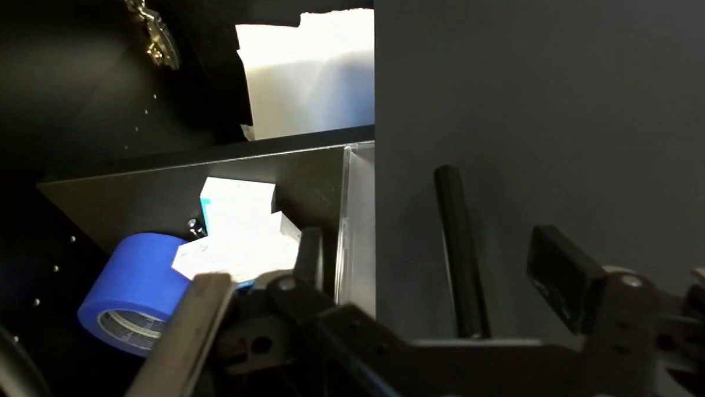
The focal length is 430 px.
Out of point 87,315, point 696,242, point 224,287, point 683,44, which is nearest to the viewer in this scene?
point 224,287

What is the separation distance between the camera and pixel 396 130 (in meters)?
0.273

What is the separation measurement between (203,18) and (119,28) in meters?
0.153

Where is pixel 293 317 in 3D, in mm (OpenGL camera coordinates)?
(-14, -29, -103)

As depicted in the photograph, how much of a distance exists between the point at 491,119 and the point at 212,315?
0.209 meters

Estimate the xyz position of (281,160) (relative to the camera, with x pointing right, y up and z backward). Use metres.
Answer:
(-0.053, 0.029, -0.321)

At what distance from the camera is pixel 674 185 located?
20.1 centimetres

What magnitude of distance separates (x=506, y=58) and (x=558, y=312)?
0.680 ft

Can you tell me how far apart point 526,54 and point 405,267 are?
0.604 ft

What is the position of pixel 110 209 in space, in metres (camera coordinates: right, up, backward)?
(-0.205, -0.009, -0.364)

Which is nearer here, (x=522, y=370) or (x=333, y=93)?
(x=522, y=370)

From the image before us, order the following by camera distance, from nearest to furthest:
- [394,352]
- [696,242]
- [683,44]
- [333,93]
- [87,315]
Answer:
[394,352] < [696,242] < [683,44] < [87,315] < [333,93]

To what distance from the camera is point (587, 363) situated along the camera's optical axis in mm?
78

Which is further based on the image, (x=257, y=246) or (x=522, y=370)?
(x=257, y=246)

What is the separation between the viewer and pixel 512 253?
0.196 meters

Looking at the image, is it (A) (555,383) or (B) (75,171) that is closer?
(A) (555,383)

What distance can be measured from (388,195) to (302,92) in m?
0.464

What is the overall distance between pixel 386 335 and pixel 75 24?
19.81 inches

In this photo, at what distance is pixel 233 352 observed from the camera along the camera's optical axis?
4.38 inches

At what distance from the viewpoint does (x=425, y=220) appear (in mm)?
219

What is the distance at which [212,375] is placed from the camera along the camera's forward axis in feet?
0.280

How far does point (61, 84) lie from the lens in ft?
1.348

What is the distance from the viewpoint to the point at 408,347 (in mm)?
85
